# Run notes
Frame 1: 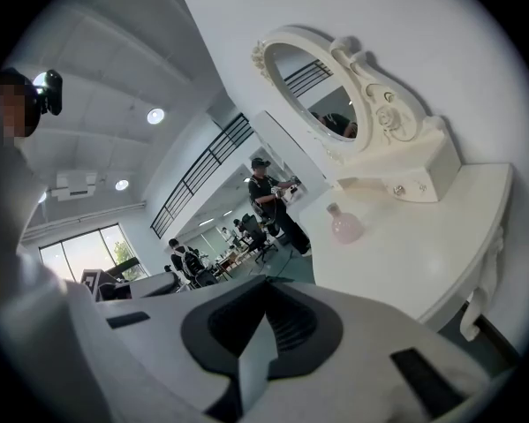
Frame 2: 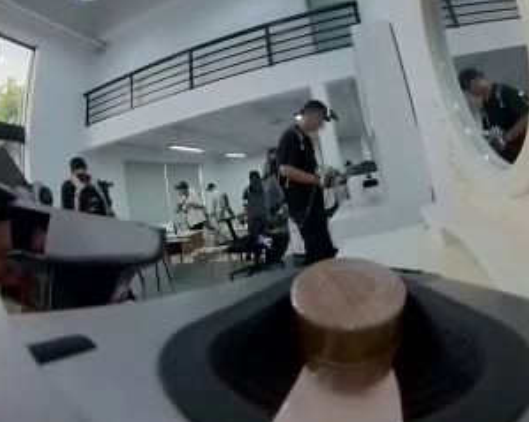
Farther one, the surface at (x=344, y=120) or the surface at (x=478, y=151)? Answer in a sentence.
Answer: For the surface at (x=344, y=120) versus the surface at (x=478, y=151), the deeper object is the surface at (x=344, y=120).
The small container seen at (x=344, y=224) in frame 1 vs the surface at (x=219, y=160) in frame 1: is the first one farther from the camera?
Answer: No.
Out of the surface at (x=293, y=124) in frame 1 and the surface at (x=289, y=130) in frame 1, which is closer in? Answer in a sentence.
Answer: Looking at the surface at (x=293, y=124) in frame 1 and the surface at (x=289, y=130) in frame 1, what sits nearer the lens is the surface at (x=293, y=124) in frame 1.
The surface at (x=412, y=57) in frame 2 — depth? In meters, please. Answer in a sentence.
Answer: The surface at (x=412, y=57) in frame 2 sits 0.94 m from the camera.
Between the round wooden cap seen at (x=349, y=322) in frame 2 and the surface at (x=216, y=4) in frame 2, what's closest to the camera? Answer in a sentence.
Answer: Comparing the round wooden cap seen at (x=349, y=322) in frame 2 and the surface at (x=216, y=4) in frame 2, the smaller distance from the camera belongs to the round wooden cap seen at (x=349, y=322) in frame 2.
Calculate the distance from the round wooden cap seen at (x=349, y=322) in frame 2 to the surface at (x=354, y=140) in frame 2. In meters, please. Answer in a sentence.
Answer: A string stretched from the round wooden cap seen at (x=349, y=322) in frame 2 to the surface at (x=354, y=140) in frame 2 would measure 4.30 m.
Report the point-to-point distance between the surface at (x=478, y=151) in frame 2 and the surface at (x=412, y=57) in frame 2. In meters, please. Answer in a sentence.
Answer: The surface at (x=412, y=57) in frame 2 lies at a distance from the surface at (x=478, y=151) in frame 2 of about 0.75 m.
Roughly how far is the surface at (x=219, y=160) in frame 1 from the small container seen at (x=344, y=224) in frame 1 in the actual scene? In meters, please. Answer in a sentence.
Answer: distance from the surface at (x=219, y=160) in frame 1 to the small container seen at (x=344, y=224) in frame 1 is roughly 4.26 m
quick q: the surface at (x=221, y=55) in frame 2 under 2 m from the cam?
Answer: No.
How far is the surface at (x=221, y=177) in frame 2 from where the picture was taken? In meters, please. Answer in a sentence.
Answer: The surface at (x=221, y=177) in frame 2 appears at a camera distance of 5.57 m.
